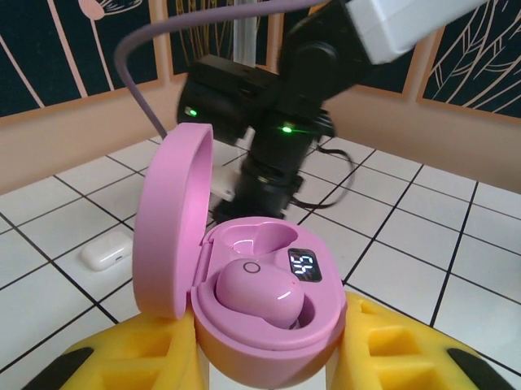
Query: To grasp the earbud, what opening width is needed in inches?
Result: 0.5 inches.
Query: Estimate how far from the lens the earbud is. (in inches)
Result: 2.9 inches.
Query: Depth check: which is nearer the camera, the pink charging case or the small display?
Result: The pink charging case.
